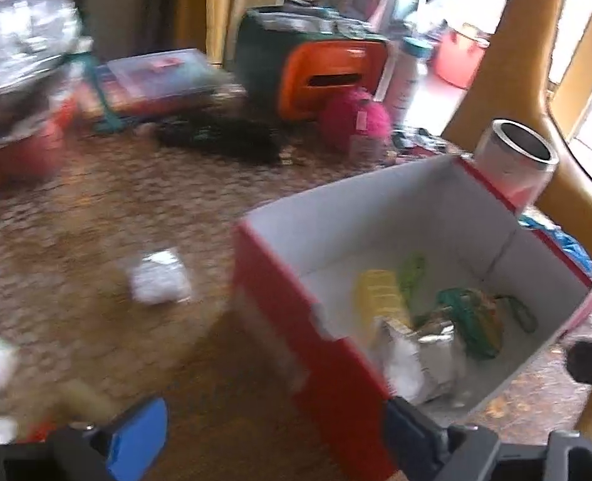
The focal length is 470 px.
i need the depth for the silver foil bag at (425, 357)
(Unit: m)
approx. 0.356 m
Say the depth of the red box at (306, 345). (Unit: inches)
approx. 12.5 in
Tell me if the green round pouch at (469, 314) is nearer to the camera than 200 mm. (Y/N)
N
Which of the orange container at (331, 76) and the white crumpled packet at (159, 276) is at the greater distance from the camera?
the orange container
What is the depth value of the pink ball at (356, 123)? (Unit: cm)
approx. 59.2 cm
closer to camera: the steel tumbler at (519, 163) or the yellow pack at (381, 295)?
the yellow pack
